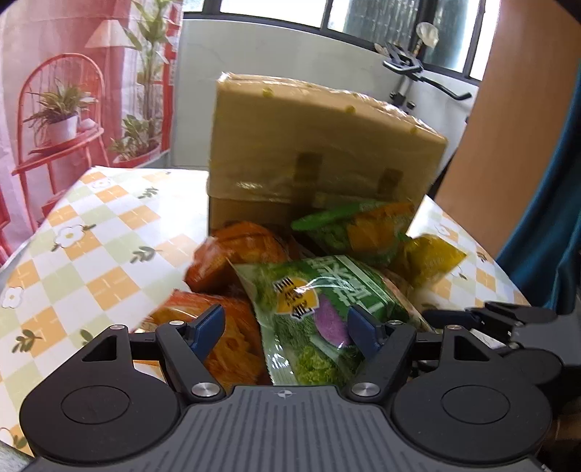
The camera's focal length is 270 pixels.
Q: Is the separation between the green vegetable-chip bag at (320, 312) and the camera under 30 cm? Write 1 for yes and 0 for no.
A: 1
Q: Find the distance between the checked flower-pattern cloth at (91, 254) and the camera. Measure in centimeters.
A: 30.4 cm.
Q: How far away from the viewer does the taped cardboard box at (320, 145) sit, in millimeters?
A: Somewhere near 284 mm.
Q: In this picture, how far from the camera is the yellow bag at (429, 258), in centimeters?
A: 30.9 cm, roughly.
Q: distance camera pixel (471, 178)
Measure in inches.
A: Estimated at 23.8 in.
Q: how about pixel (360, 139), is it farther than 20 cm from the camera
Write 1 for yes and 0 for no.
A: 1
